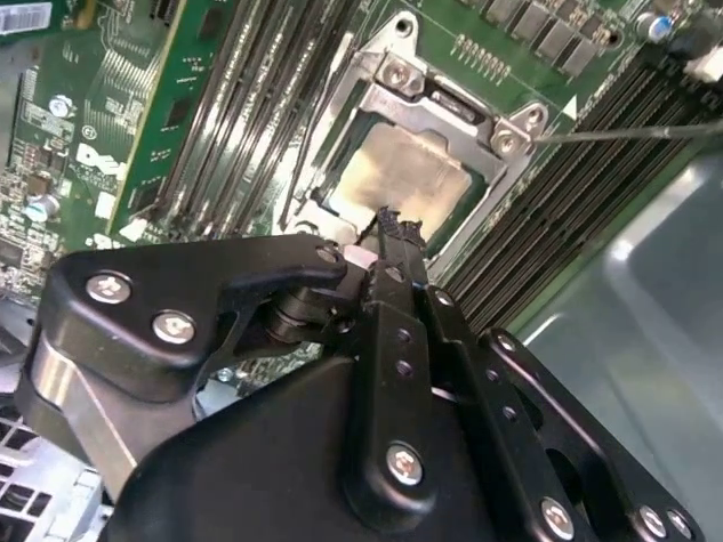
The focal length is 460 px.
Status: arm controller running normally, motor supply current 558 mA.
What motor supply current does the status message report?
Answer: 558 mA
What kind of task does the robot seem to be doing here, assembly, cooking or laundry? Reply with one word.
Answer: Assembly
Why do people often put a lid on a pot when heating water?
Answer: A lid traps heat so the water boils faster.
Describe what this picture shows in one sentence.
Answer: A black robotic gripper reaches toward a processor socket on a green circuit board, with rows of memory slots on both sides.
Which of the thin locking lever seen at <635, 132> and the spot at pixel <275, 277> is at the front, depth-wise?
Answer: The spot at pixel <275, 277>
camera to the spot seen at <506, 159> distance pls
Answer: 16.7 cm
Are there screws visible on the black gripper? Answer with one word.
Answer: Yes
